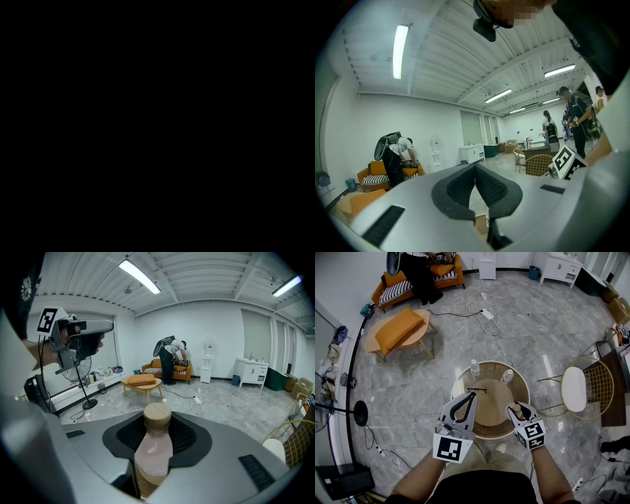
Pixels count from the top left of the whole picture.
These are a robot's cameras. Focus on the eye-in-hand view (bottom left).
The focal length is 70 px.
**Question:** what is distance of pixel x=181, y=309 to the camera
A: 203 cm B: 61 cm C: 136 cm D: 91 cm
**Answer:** A

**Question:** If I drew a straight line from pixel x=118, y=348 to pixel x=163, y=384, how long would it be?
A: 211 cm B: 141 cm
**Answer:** A

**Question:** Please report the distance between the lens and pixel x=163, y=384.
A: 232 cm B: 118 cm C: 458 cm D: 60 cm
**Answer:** A

